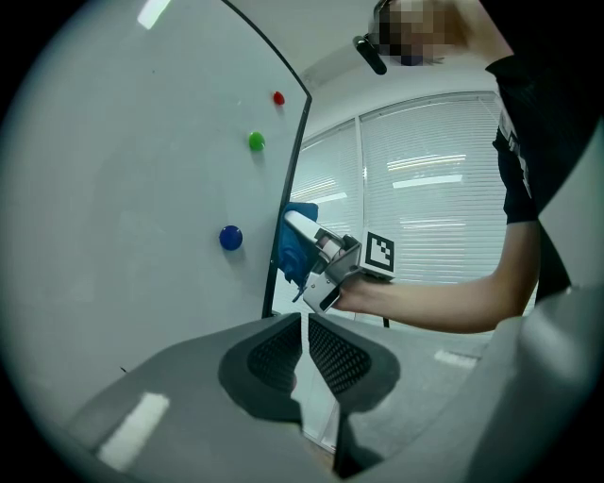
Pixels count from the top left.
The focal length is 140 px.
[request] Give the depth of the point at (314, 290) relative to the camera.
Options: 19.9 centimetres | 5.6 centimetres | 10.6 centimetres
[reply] 19.9 centimetres
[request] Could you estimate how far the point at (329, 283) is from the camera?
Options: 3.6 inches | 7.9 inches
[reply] 7.9 inches
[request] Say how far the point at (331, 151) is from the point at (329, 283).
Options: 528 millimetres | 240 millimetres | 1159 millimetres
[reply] 1159 millimetres
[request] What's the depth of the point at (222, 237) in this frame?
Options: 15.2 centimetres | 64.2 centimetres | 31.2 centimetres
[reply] 15.2 centimetres
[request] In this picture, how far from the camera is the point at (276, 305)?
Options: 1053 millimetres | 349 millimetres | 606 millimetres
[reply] 1053 millimetres
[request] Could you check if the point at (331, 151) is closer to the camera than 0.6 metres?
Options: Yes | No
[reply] No
